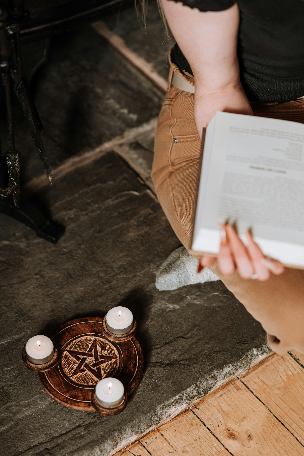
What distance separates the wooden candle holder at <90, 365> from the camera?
73.0 centimetres.
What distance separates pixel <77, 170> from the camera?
99.8 centimetres.
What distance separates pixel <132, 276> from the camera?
85.5 centimetres.
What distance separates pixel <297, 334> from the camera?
61.6 centimetres.
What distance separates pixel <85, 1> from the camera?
89.8 centimetres.
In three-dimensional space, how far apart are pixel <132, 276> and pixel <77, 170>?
25.3 centimetres.
